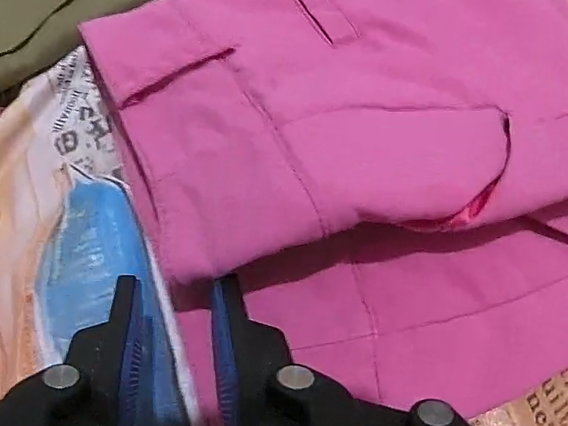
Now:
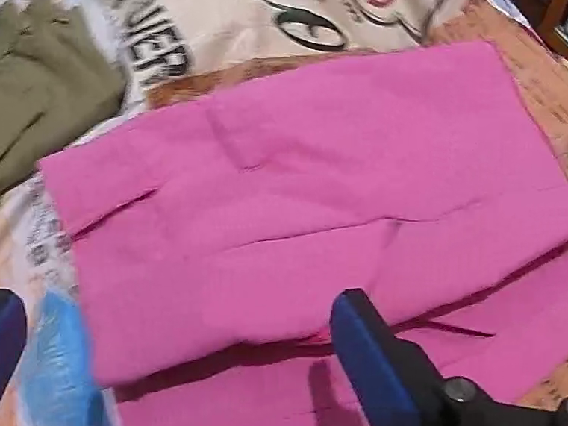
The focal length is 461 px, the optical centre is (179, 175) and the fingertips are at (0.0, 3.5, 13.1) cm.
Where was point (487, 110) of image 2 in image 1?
[558, 34]
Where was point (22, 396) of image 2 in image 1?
[41, 307]
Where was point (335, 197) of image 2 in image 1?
[436, 80]
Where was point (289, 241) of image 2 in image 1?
[397, 115]
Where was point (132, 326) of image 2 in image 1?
[212, 207]
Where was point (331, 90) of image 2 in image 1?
out of view
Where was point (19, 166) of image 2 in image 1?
[44, 54]
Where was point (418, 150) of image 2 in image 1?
[502, 56]
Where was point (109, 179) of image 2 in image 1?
[172, 43]
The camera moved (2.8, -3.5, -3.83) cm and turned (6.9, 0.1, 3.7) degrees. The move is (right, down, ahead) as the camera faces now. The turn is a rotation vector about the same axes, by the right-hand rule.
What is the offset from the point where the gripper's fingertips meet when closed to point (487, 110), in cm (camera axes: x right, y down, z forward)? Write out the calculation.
In image 1: (558, 34)
Lens distortion: too large to triangulate
Depth by eye ~ 25.8 cm
Right of the camera ~ 20.8 cm
Down from the camera ~ -4.4 cm
Offset = (right, down, depth) - fingertips = (20.8, -4.4, 25.8) - (0.0, 3.5, 13.1) = (20.8, -7.9, 12.7) cm
Between the fingers? no
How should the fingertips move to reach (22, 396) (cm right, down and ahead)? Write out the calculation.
In image 1: (41, 307)
Lens distortion: too large to triangulate
Depth by eye ~ 19.5 cm
Right of the camera ~ -7.6 cm
Down from the camera ~ 10.7 cm
Offset = (right, down, depth) - fingertips = (-7.6, 10.7, 19.5) - (0.0, 3.5, 13.1) = (-7.6, 7.2, 6.4) cm
Between the fingers? no
